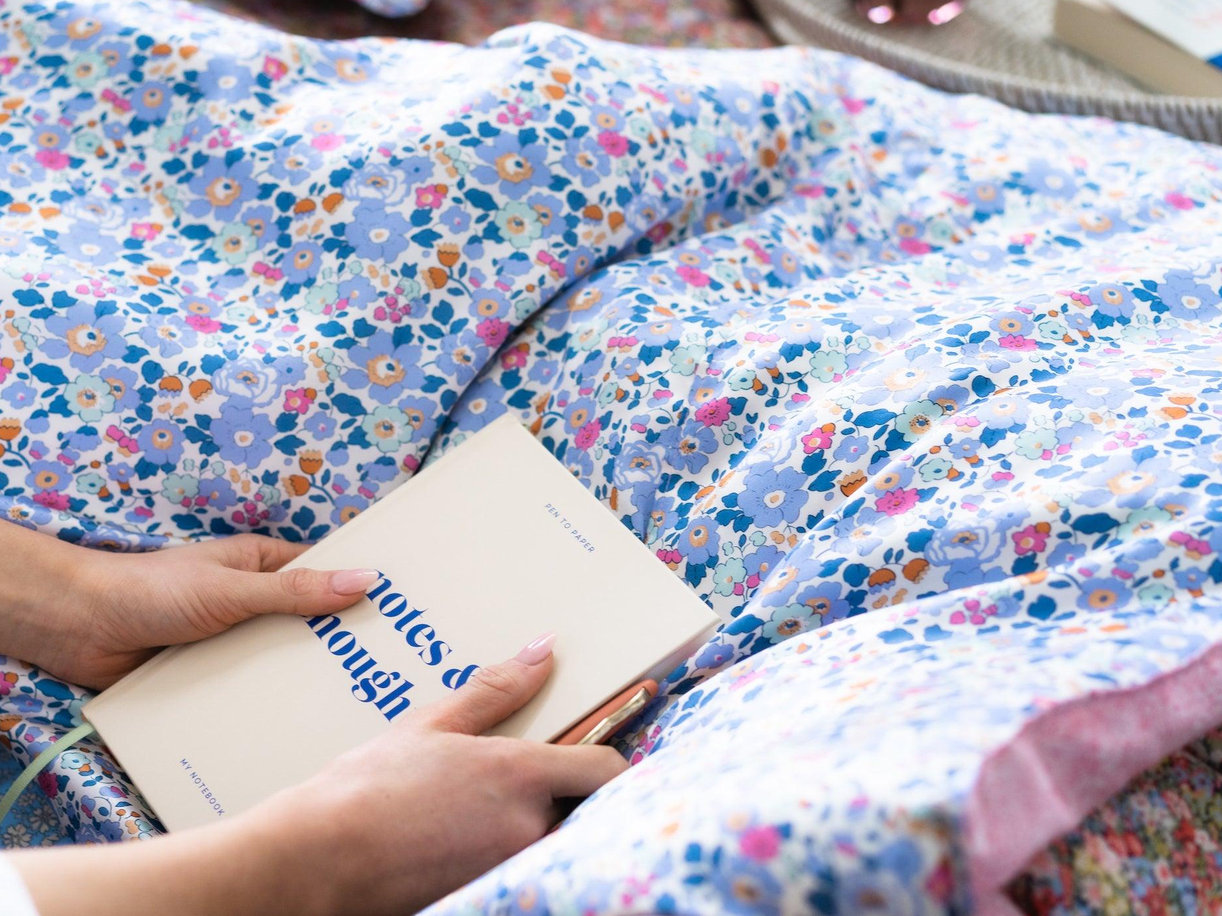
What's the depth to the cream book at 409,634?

Maybe 54.3cm.

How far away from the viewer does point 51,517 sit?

57.0cm.

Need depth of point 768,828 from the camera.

Looks like 38.6cm.

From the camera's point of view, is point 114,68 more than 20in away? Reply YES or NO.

YES

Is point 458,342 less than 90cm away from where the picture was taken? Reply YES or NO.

YES

